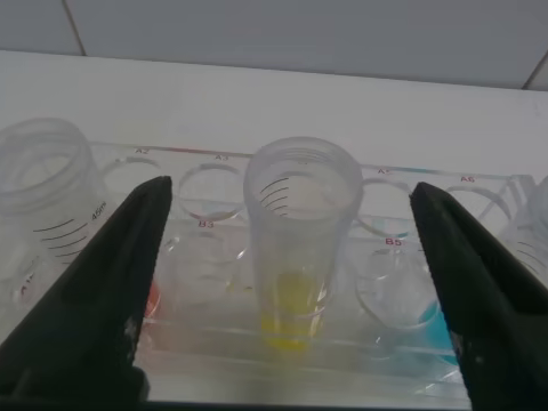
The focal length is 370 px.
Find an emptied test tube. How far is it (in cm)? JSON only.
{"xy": [31, 175], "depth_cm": 10.0}
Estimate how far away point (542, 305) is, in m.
0.075
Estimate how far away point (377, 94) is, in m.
0.316
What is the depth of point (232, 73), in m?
0.330
